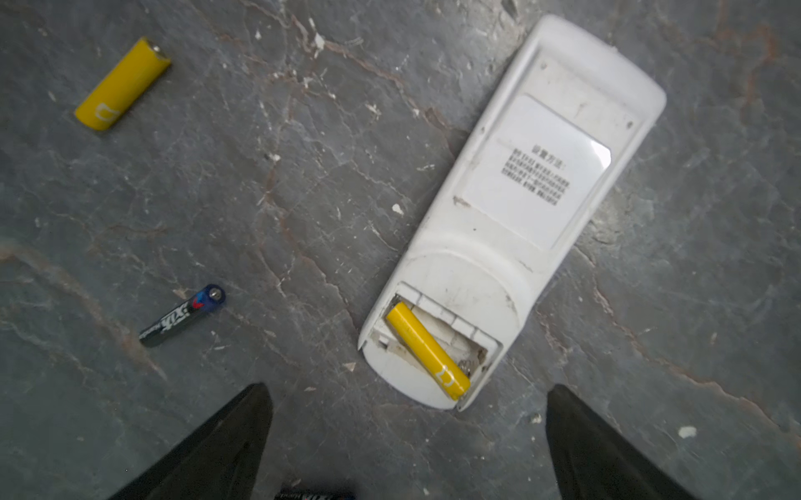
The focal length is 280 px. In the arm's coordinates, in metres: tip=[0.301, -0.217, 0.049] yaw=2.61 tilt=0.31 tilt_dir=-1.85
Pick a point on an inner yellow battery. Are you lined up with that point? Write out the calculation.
Inner yellow battery: pixel (426, 350)
Where the gripper would land: (408, 358)
Offset right in the picture ≈ 0.008 m
Offset up in the picture ≈ 0.005 m
Picture right, in the arm's axes = (cos(yaw), sin(yaw)) = (cos(2.61), sin(2.61)) = (-0.862, 0.507)
Picture up, in the arm's axes = (-sin(yaw), cos(yaw)) = (-0.507, -0.862)
Move = offset right × picture right + offset up × picture up = 0.008 × (-0.862, 0.507) + 0.005 × (-0.507, -0.862) = (-0.009, 0.000) m
Goal = tip + move = (0.301, -0.217) + (-0.009, 0.000) = (0.292, -0.217) m
Length of the move = √((-0.009)² + 0.000²) = 0.009 m
Lined up (within 0.02 m)? 0.009 < 0.02, so yes
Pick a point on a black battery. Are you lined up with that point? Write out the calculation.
Black battery: pixel (182, 316)
Where the gripper would land: (408, 358)
Offset right in the picture ≈ -0.104 m
Offset up in the picture ≈ 0.014 m
Picture right, in the arm's axes = (cos(yaw), sin(yaw)) = (cos(2.61), sin(2.61)) = (-0.862, 0.507)
Picture up, in the arm's axes = (-sin(yaw), cos(yaw)) = (-0.507, -0.862)
Move = offset right × picture right + offset up × picture up = -0.104 × (-0.862, 0.507) + 0.014 × (-0.507, -0.862) = (0.083, -0.065) m
Goal = tip + move = (0.301, -0.217) + (0.083, -0.065) = (0.384, -0.282) m
Length of the move = √(0.083² + (-0.065)²) = 0.105 m
Lined up (within 0.02 m)? 0.105 ≥ 0.02, so no
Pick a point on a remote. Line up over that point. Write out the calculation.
Remote: pixel (520, 207)
Where the gripper would land: (408, 358)
Offset right in the picture ≈ 0.043 m
Offset up in the picture ≈ 0.060 m
Picture right, in the arm's axes = (cos(yaw), sin(yaw)) = (cos(2.61), sin(2.61)) = (-0.862, 0.507)
Picture up, in the arm's axes = (-sin(yaw), cos(yaw)) = (-0.507, -0.862)
Move = offset right × picture right + offset up × picture up = 0.043 × (-0.862, 0.507) + 0.060 × (-0.507, -0.862) = (-0.067, -0.030) m
Goal = tip + move = (0.301, -0.217) + (-0.067, -0.030) = (0.234, -0.247) m
Length of the move = √((-0.067)² + (-0.030)²) = 0.073 m
Lined up before the move (within 0.02 m)? 0.073 ≥ 0.02, so no
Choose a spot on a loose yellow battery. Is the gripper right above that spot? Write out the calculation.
Loose yellow battery: pixel (121, 84)
Where the gripper would land: (408, 358)
Offset right in the picture ≈ -0.119 m
Offset up in the picture ≈ 0.108 m
Picture right, in the arm's axes = (cos(yaw), sin(yaw)) = (cos(2.61), sin(2.61)) = (-0.862, 0.507)
Picture up, in the arm's axes = (-sin(yaw), cos(yaw)) = (-0.507, -0.862)
Move = offset right × picture right + offset up × picture up = -0.119 × (-0.862, 0.507) + 0.108 × (-0.507, -0.862) = (0.048, -0.153) m
Goal = tip + move = (0.301, -0.217) + (0.048, -0.153) = (0.349, -0.370) m
Length of the move = √(0.048² + (-0.153)²) = 0.160 m
Lined up (within 0.02 m)? 0.160 ≥ 0.02, so no
